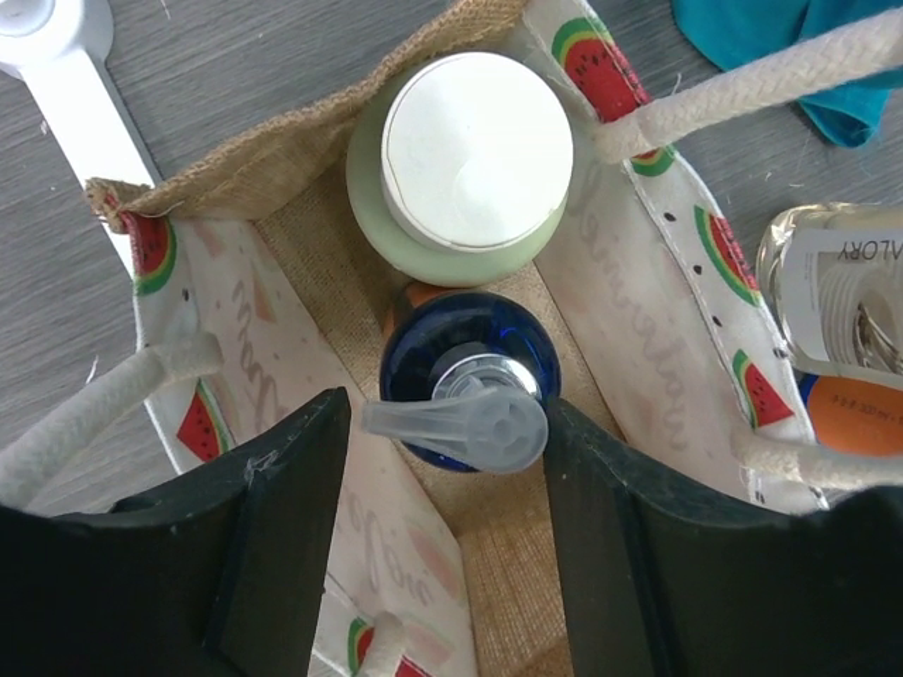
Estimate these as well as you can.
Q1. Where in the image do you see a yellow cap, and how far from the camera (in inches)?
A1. Not found

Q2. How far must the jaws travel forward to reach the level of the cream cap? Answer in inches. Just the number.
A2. 1.4

